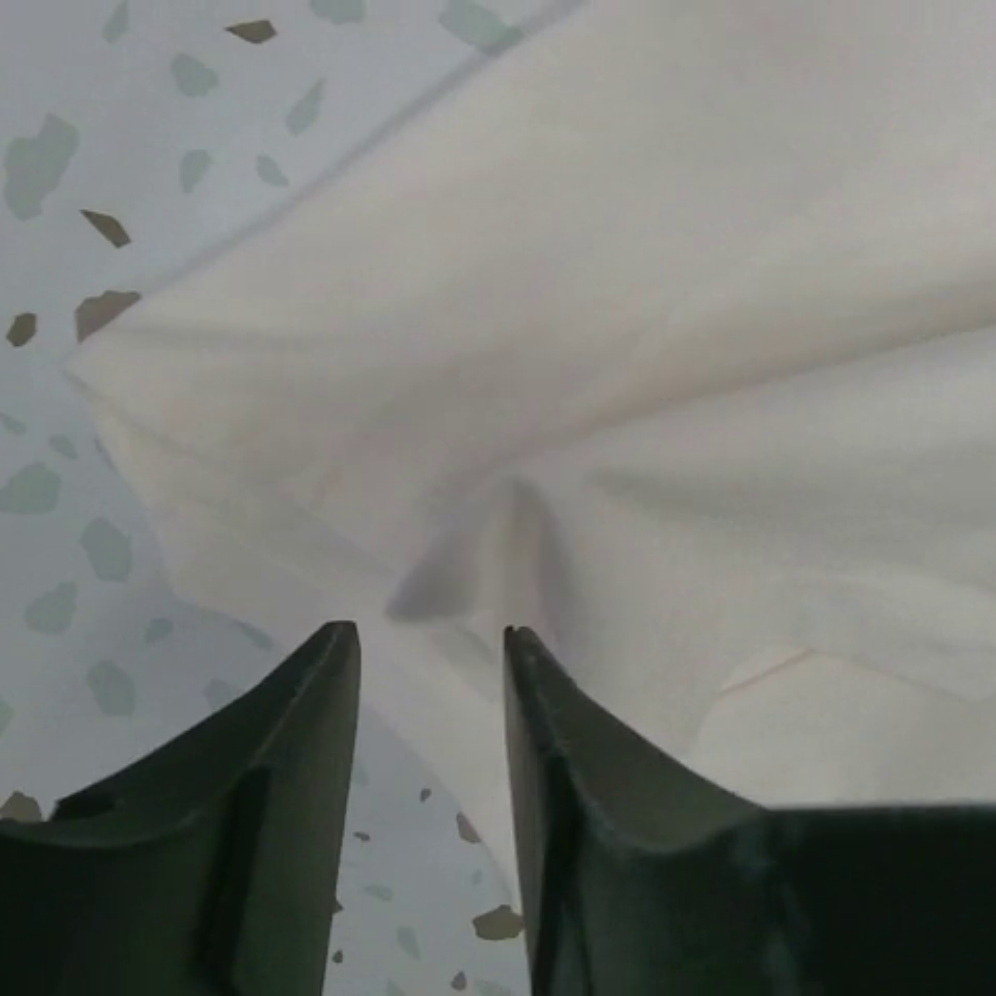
### Please find the distance between the white cloth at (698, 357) and the gripper's fingertips. Answer in m. Leave out the unit.
0.099

